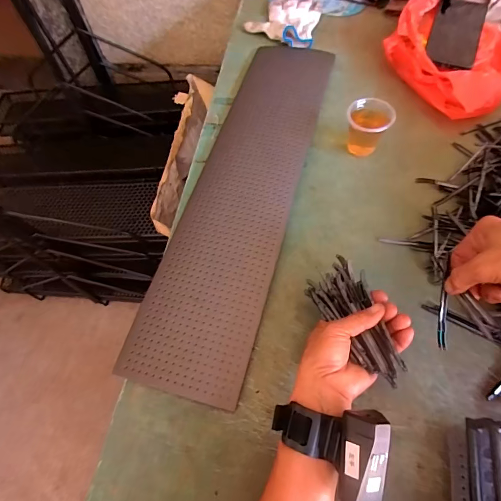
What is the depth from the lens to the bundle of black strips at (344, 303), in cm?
35.4
